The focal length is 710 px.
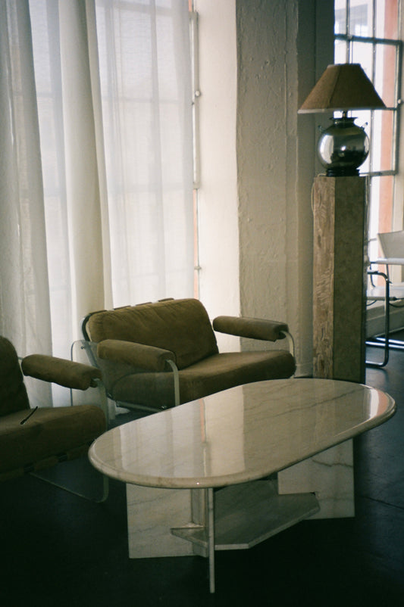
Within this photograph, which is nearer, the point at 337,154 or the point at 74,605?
the point at 74,605

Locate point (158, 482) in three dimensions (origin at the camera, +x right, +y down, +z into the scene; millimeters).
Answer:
(-126, 523, 2086)

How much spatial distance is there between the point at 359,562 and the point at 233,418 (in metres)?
0.66

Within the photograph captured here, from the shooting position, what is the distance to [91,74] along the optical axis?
365 centimetres

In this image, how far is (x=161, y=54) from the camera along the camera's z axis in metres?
3.99

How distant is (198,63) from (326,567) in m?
3.19

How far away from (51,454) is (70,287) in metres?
1.20

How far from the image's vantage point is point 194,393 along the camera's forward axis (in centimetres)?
329

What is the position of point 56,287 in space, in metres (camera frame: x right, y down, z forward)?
(-0.75, -0.08, 3.66)

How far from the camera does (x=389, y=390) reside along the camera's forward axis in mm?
4508

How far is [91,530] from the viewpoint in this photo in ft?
9.01

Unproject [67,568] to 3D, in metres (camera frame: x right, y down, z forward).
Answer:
(-0.47, 0.92, 2.48)

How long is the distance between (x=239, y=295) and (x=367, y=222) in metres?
0.91

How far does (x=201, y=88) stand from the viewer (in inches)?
177

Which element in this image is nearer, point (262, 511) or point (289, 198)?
point (262, 511)

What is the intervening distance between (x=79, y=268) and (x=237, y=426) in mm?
1514

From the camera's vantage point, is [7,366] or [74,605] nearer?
[74,605]

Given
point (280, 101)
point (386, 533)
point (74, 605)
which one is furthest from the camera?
point (280, 101)

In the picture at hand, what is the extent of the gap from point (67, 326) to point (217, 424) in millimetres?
1405

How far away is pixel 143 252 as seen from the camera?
404cm

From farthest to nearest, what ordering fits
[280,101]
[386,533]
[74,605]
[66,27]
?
1. [280,101]
2. [66,27]
3. [386,533]
4. [74,605]

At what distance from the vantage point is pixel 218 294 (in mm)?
4613

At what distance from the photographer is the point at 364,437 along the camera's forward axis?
370 centimetres
